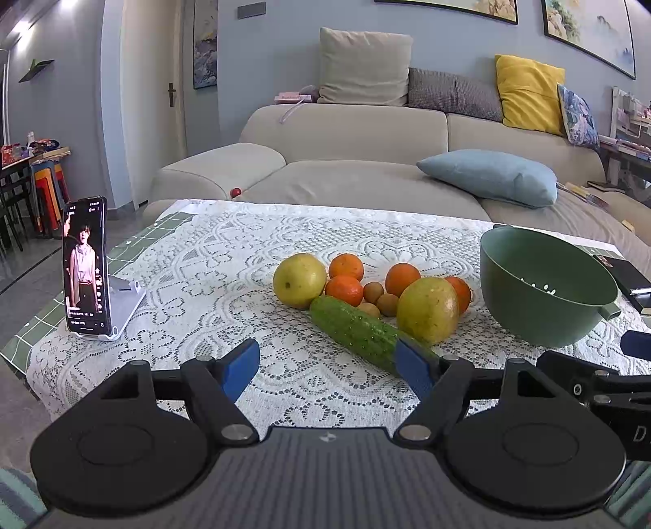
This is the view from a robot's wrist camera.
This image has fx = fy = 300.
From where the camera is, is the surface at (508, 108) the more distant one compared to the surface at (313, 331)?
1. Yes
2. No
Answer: 1
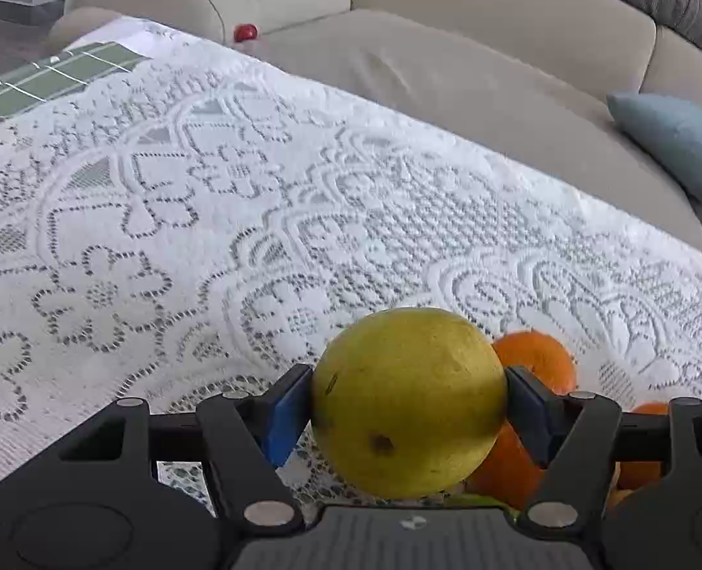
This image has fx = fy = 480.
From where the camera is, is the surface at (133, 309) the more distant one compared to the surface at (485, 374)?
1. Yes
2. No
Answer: 1
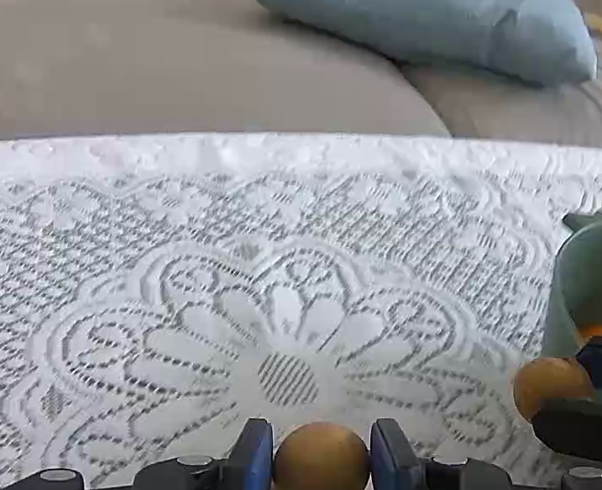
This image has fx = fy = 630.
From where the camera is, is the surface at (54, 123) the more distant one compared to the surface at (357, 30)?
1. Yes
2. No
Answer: 2
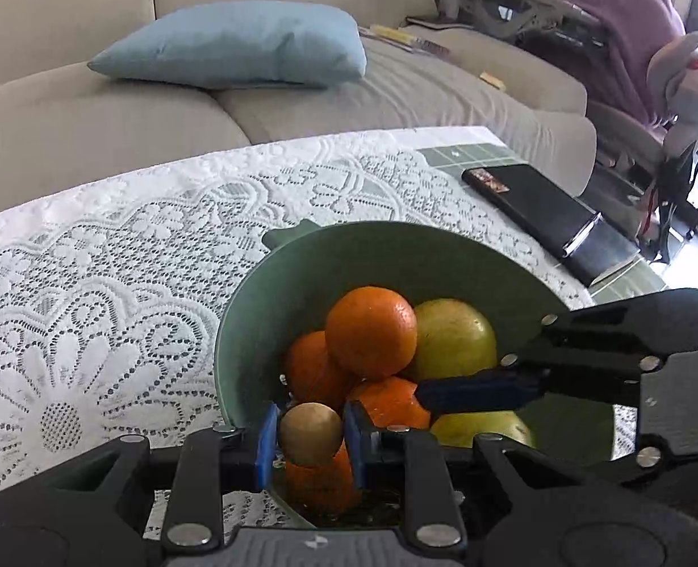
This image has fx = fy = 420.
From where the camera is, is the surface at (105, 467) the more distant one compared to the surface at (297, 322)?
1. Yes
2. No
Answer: 2
